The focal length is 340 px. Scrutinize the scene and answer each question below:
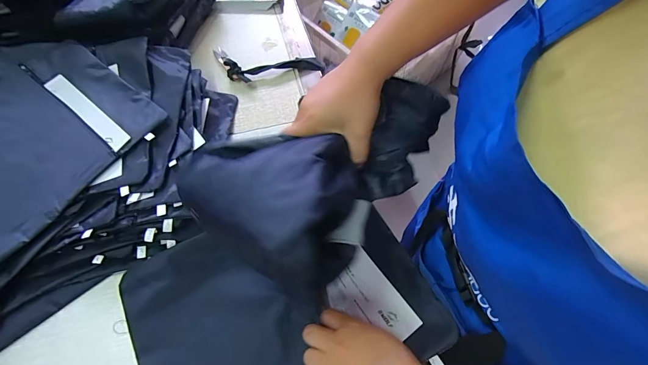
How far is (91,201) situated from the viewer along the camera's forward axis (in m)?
0.458

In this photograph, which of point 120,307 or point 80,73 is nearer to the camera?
point 120,307

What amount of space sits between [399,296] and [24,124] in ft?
1.969

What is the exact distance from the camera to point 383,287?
433 mm

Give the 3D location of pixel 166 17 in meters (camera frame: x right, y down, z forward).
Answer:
(-0.283, -0.296, 0.614)

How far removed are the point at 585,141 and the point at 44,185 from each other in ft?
1.971

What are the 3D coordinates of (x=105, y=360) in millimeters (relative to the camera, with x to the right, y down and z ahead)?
(-258, 210, 404)

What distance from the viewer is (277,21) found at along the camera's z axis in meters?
0.730

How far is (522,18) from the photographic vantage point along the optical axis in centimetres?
20.2

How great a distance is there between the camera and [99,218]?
1.479ft

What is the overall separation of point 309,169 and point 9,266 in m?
0.421

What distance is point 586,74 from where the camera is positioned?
0.170 meters

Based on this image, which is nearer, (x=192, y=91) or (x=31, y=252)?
(x=31, y=252)

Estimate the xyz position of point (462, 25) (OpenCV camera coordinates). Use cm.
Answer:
(14.6, -16.6, 36.2)

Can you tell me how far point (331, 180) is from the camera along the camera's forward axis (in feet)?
1.026

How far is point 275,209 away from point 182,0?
56.4cm

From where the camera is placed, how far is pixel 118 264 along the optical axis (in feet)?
1.479

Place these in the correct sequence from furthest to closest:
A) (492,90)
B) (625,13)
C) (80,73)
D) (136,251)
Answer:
(80,73)
(136,251)
(492,90)
(625,13)

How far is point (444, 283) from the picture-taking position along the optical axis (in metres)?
0.373

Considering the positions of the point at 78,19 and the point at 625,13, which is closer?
the point at 625,13

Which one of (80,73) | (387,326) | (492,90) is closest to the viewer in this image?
(492,90)

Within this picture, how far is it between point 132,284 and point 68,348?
0.318ft

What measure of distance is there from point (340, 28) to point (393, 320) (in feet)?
4.581
